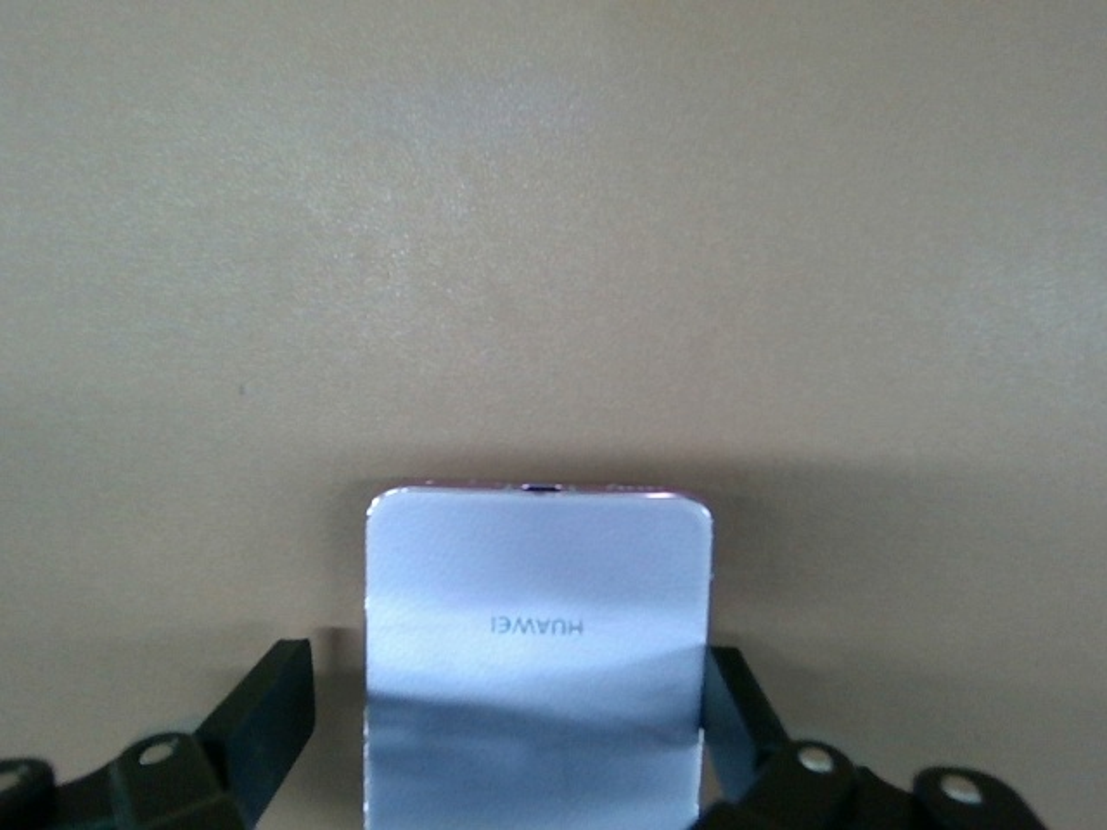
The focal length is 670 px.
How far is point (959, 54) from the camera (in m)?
0.154
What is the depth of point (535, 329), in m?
0.156
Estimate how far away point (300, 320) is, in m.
0.154
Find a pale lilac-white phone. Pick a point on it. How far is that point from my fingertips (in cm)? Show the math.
Where the fingertips would meet: pixel (513, 661), depth ≈ 16.4 cm
Pale lilac-white phone: pixel (538, 657), depth ≈ 13.8 cm
Forward = object depth - fingertip depth = 13.8 - 16.4 = -2.6 cm
Right of the fingertips ≈ 0.7 cm
Down from the fingertips ≈ -1.0 cm
Distance = √(forward² + right² + down²) = √((-2.6)² + 0.7² + (-1.0)²) = 2.9 cm
